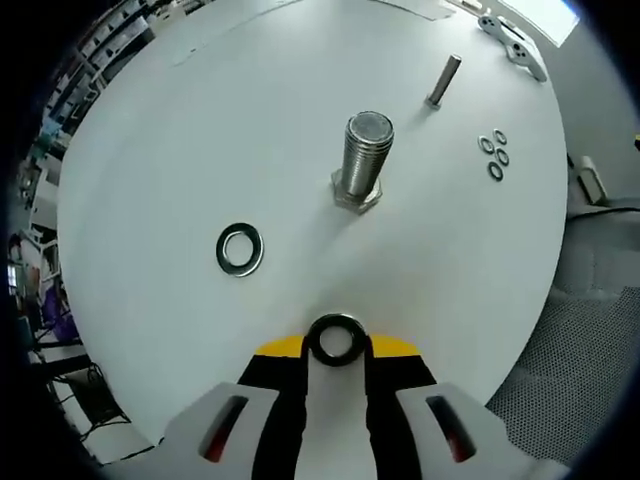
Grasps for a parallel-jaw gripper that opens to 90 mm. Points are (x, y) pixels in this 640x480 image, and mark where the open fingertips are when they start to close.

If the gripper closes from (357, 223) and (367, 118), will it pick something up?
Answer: Yes

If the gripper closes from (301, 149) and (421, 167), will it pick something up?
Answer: Yes

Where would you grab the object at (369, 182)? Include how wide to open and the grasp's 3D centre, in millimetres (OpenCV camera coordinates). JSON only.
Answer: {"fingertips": [[344, 122], [365, 217]], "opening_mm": 58, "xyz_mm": [11, -40, 102]}

